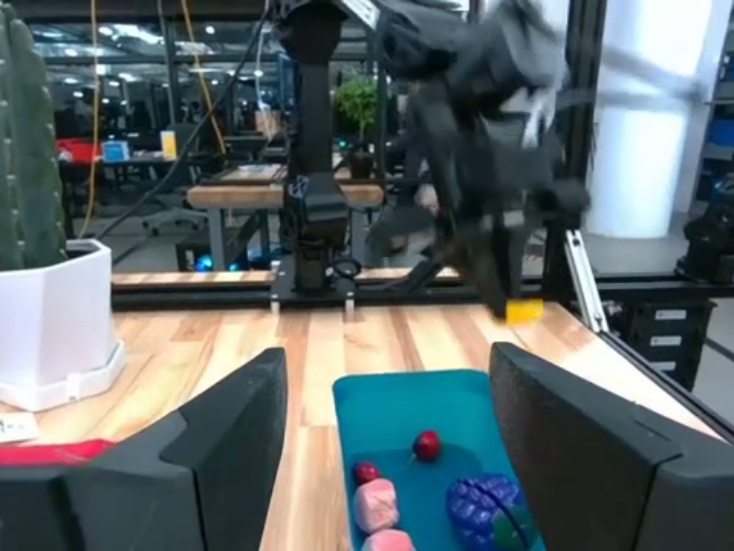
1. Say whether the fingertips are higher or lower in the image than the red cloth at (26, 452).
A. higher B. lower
A
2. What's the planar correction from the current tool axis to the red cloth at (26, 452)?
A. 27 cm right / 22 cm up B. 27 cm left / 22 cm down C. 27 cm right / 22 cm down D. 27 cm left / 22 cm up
B
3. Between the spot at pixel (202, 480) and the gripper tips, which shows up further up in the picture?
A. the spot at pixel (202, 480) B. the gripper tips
B
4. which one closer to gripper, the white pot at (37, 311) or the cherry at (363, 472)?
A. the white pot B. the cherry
B
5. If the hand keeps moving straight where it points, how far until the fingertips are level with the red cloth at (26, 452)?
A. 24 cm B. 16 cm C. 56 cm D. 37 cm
A
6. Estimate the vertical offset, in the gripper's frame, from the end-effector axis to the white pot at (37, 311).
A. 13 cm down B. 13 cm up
A
